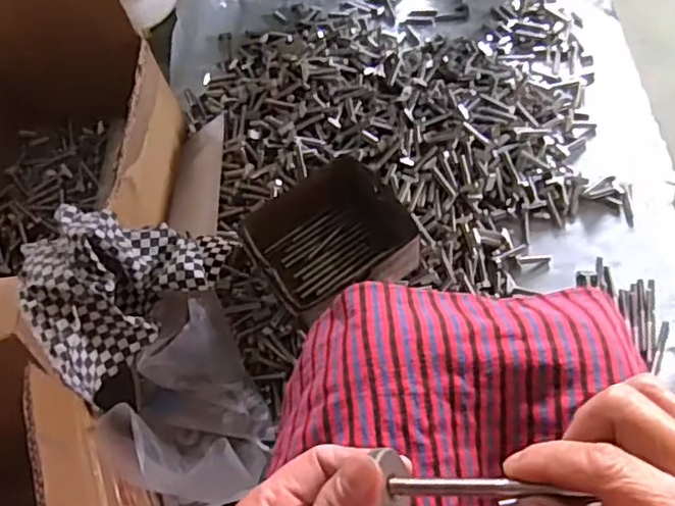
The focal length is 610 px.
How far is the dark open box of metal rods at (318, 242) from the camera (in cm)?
66.3
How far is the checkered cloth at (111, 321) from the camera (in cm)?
62.7
